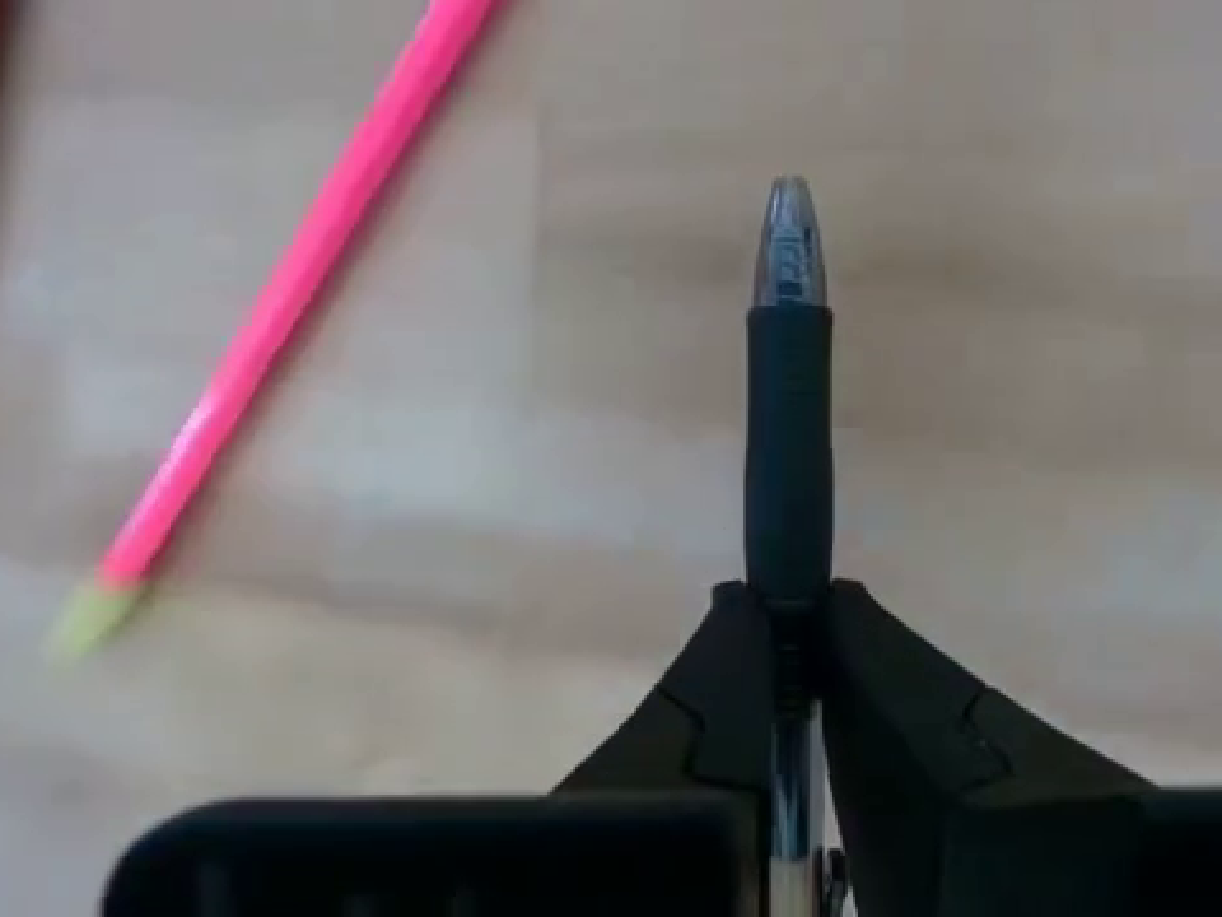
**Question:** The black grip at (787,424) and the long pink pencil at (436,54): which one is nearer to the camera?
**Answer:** black grip

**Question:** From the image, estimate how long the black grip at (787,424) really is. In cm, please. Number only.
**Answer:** 3.5

